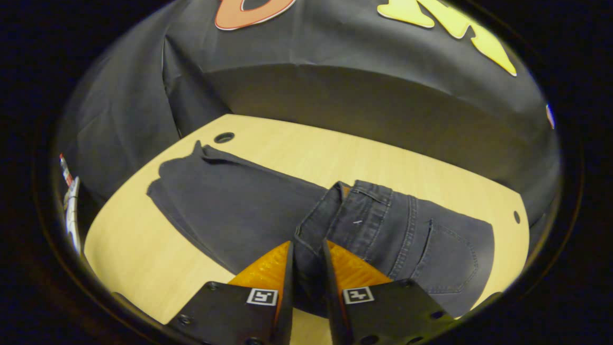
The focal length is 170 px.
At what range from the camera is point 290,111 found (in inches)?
16.53

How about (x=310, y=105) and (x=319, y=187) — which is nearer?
(x=319, y=187)

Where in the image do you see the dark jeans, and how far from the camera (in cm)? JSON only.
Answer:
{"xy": [262, 213], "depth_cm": 21.8}

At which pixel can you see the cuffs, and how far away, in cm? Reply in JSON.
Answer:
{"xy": [198, 157], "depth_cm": 31.2}

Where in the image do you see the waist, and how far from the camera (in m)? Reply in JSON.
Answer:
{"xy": [346, 213], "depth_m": 0.197}

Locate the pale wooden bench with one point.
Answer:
(140, 255)

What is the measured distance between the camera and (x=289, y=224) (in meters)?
0.20

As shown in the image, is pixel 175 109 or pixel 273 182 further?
pixel 175 109

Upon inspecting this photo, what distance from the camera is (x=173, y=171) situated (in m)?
0.27

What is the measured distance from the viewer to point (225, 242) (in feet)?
0.58

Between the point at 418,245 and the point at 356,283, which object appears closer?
the point at 356,283

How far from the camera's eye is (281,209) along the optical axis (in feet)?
0.74

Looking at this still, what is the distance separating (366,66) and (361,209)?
0.30 metres

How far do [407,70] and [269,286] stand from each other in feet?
1.31

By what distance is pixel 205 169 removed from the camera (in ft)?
0.94

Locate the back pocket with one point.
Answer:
(450, 255)

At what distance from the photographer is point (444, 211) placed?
0.20m

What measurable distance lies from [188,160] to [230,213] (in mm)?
199

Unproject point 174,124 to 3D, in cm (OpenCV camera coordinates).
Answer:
(-47.3, -19.9, 45.6)

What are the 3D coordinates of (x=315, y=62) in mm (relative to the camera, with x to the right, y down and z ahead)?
(19, -264, 290)

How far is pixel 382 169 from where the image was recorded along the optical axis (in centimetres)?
32.1

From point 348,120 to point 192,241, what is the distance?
1.356ft
